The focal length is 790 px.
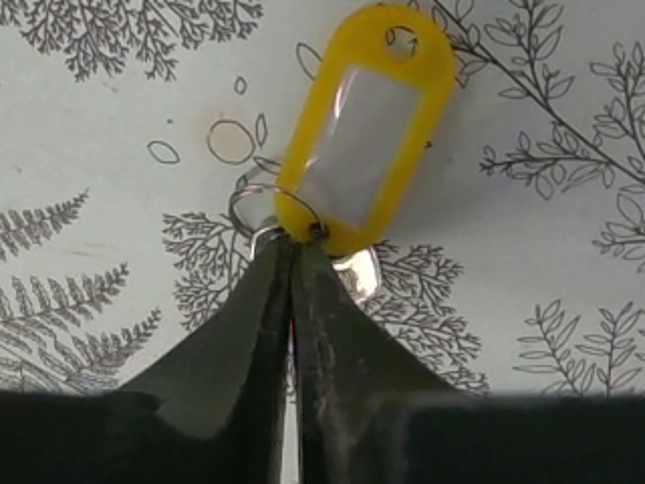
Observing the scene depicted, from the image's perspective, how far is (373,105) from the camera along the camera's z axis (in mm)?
132

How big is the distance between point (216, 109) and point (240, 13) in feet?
0.063

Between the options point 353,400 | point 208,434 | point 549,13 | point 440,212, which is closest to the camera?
point 208,434

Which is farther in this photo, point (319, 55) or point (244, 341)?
point (319, 55)

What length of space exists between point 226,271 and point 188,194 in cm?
1.9

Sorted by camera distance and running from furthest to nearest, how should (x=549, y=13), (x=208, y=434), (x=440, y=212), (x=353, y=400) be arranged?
(x=440, y=212) > (x=549, y=13) > (x=353, y=400) > (x=208, y=434)

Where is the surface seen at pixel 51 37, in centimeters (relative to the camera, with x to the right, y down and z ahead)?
(-4.9, -3.7, 13.9)

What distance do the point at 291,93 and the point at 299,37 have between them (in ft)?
0.035

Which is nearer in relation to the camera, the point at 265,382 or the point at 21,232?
the point at 265,382

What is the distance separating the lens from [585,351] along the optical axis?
0.159 metres

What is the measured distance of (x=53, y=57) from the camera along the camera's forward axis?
14.1 cm

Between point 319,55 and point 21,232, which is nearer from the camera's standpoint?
point 319,55

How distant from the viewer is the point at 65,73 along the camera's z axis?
0.469ft

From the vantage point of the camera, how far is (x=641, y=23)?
0.122 metres

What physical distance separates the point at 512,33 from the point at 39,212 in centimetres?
10.0

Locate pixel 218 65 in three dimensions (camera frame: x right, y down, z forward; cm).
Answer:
(-1.8, -3.1, 13.7)

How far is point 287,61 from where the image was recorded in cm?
13.5

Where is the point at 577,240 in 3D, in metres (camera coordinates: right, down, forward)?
(0.046, 0.000, 0.146)

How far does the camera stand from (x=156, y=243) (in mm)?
161

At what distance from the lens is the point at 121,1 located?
13.3 centimetres

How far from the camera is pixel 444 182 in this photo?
0.143 meters
